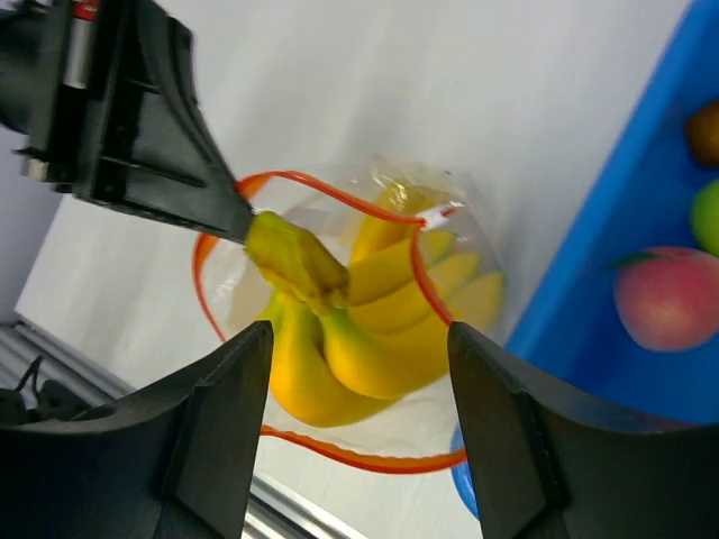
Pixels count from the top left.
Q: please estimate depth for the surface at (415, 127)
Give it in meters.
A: 0.483 meters
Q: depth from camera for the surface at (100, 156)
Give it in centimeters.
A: 21.1 centimeters
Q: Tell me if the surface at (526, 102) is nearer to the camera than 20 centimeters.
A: no
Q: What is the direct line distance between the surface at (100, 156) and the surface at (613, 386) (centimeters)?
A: 39.1 centimeters
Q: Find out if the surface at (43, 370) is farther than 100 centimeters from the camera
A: no
